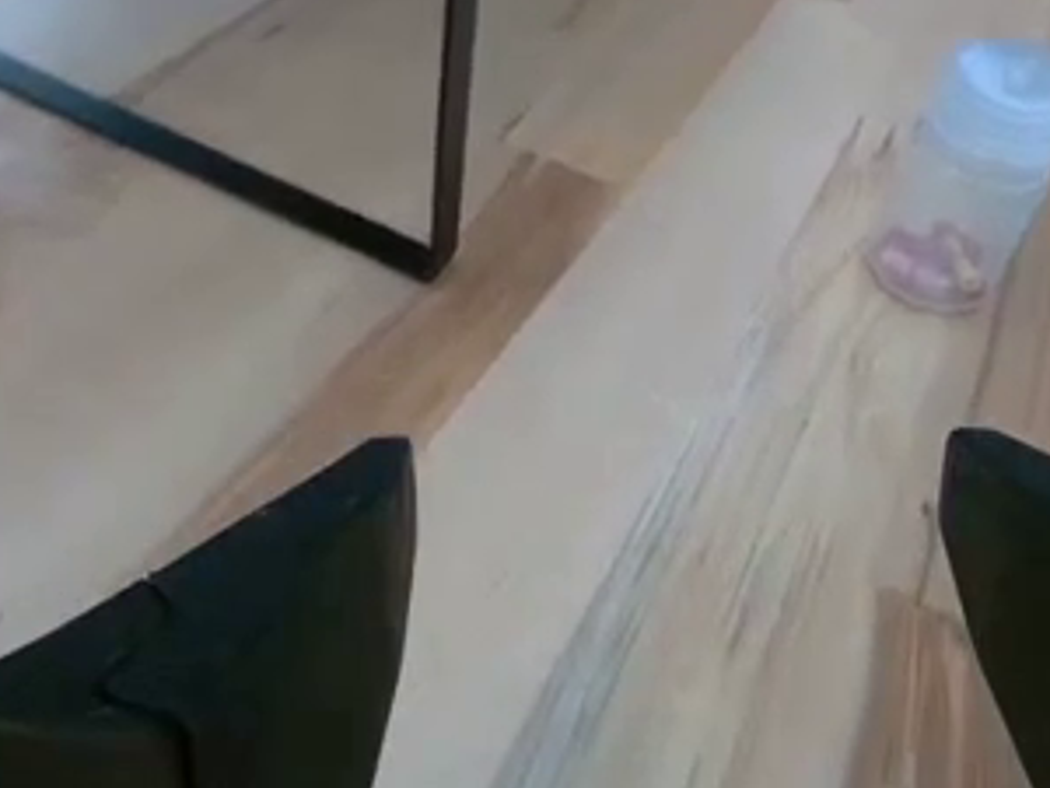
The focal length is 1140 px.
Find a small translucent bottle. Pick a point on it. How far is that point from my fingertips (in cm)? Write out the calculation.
Where the fingertips would meet: pixel (679, 488), depth ≈ 11.0 cm
Small translucent bottle: pixel (1002, 113), depth ≈ 25.1 cm
Forward = object depth - fingertip depth = 25.1 - 11.0 = 14.1 cm
Right of the fingertips ≈ 8.5 cm
Down from the fingertips ≈ -5.8 cm
Straight-line distance = √(forward² + right² + down²) = √(14.1² + 8.5² + (-5.8)²) = 17.5 cm
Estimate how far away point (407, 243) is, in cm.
27.3
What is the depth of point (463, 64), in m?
0.24
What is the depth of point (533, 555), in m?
0.21
